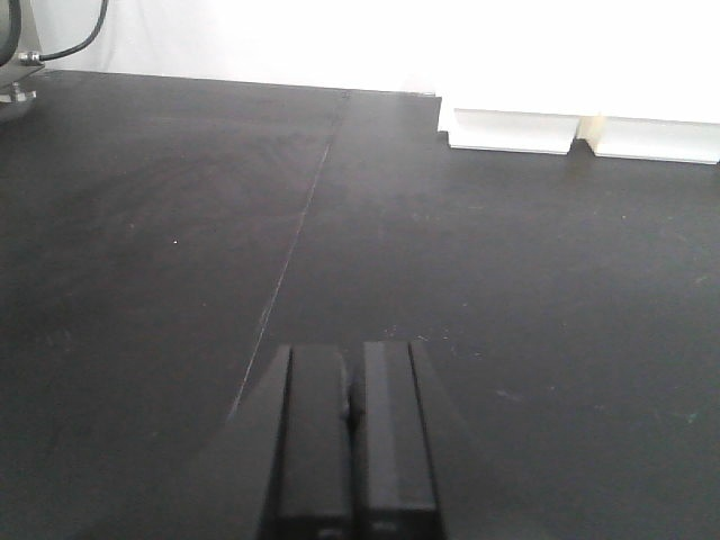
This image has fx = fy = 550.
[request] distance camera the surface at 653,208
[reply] 0.517 metres
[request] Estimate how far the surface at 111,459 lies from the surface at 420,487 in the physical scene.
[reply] 0.247 metres
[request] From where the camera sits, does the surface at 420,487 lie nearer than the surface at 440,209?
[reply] Yes
